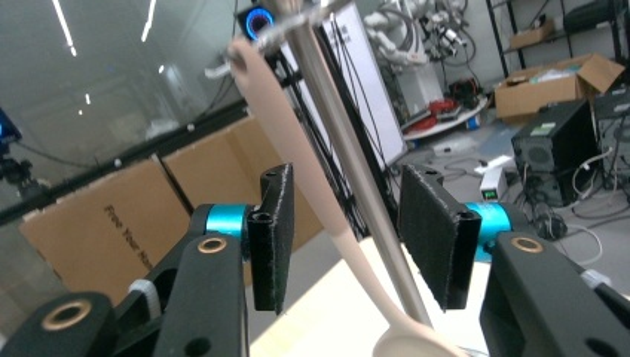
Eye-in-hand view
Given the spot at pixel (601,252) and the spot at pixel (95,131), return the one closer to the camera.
spot at pixel (601,252)
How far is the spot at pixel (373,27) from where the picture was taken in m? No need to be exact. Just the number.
2.6
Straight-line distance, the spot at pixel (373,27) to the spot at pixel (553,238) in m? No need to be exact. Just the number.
2.0
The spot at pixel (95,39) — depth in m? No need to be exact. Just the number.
2.2
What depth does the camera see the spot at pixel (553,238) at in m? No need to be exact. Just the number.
1.3
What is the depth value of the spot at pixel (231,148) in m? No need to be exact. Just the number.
1.9
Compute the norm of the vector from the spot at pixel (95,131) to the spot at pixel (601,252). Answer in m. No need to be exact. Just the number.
2.8
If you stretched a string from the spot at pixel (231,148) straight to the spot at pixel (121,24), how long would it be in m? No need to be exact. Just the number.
1.3
